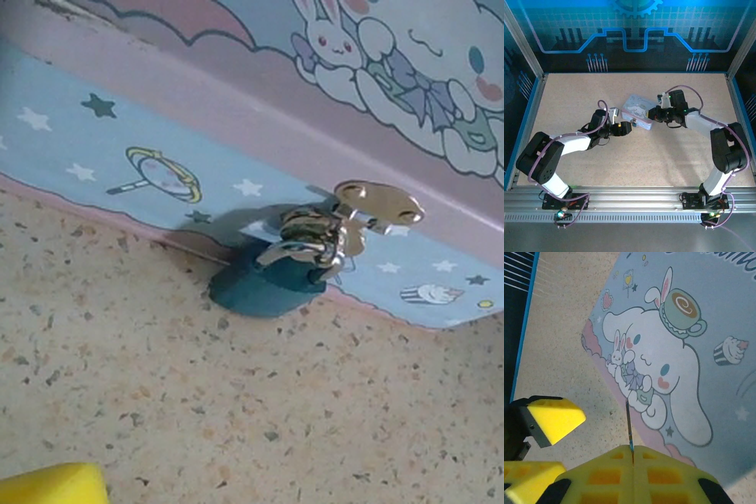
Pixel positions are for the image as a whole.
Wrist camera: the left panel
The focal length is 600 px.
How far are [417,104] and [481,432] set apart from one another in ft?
0.449

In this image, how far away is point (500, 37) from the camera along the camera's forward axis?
0.158m

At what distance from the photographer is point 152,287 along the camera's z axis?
16.9 centimetres

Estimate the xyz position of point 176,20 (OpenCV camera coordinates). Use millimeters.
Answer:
(-13, -40, 106)

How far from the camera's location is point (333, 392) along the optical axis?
0.186 m

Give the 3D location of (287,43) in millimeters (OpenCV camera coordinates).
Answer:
(7, -40, 117)

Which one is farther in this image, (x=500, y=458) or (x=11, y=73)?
(x=500, y=458)

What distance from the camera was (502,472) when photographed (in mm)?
209

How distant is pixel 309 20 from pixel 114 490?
4.60 inches

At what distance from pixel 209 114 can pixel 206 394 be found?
0.084 m

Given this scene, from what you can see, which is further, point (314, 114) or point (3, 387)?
point (3, 387)

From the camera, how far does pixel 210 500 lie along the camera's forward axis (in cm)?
15.7

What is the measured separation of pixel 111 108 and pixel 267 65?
3.1cm

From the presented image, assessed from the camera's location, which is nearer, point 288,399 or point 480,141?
point 480,141

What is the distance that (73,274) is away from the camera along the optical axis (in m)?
0.160

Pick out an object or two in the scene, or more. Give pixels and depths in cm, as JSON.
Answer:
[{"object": "padlock", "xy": [264, 284], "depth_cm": 15.8}, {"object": "cartoon-print tin", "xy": [297, 3], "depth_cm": 12.2}, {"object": "silver clasp", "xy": [356, 207], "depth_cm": 13.3}]

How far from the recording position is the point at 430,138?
0.425 ft

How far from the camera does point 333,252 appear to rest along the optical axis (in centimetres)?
14.5
